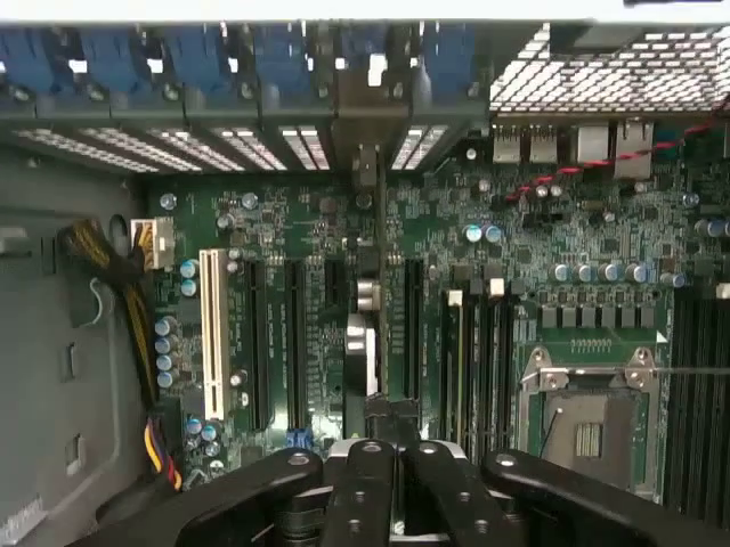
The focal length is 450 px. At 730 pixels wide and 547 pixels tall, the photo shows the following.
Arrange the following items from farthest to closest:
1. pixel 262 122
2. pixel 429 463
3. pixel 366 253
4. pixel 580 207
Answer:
1. pixel 580 207
2. pixel 366 253
3. pixel 262 122
4. pixel 429 463

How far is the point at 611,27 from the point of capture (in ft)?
0.274

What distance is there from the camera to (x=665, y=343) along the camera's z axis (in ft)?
0.785

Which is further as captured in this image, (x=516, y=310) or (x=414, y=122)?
(x=516, y=310)

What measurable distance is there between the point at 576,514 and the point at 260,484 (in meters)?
0.064

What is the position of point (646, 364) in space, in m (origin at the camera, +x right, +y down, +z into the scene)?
(0.152, 0.046, 0.240)

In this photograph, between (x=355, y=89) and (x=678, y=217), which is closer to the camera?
(x=355, y=89)

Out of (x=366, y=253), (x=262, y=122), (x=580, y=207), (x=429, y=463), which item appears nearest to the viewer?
(x=429, y=463)

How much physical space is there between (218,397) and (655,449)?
23.5 centimetres

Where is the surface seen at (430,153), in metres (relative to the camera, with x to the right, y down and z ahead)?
(0.026, -0.050, 0.178)

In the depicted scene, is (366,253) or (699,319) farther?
(699,319)

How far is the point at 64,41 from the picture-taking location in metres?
0.102

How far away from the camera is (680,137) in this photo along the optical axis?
8.83 inches

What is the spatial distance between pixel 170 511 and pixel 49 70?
0.345 ft

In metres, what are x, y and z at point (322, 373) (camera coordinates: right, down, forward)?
(-0.022, 0.050, 0.238)

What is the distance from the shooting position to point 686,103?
183 mm

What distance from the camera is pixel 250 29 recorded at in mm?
98

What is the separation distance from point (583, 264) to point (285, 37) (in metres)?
0.189

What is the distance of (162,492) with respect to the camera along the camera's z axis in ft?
0.608

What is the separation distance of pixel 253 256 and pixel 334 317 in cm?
5.2

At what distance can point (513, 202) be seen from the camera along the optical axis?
0.216 metres

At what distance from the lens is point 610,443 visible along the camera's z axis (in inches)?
9.50

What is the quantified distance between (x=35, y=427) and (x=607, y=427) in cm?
26.4
